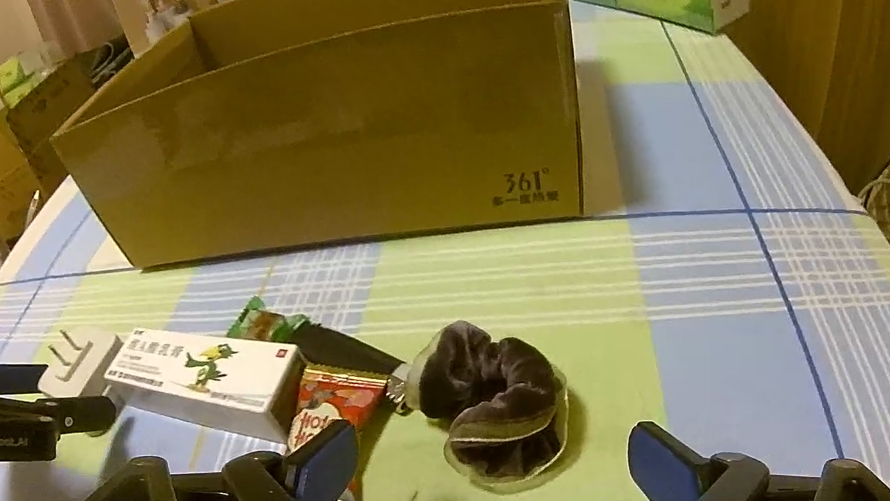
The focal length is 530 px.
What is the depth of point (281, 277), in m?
0.308
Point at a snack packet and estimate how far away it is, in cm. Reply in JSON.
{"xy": [331, 395], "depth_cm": 22.1}
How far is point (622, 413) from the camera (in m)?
0.214
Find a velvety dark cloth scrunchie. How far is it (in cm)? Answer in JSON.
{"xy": [503, 399], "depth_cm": 18.8}
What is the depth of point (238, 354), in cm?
23.2
